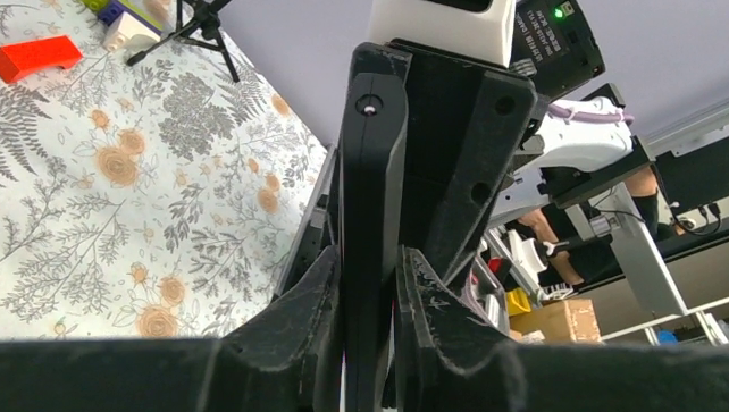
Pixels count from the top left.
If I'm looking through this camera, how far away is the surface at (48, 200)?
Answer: 17.2in
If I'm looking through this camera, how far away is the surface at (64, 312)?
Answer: 16.1in
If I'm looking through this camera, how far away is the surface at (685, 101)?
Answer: 31.3in
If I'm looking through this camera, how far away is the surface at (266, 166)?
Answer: 28.6in
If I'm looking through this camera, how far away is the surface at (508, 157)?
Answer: 6.9in
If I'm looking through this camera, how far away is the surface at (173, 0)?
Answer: 28.0in
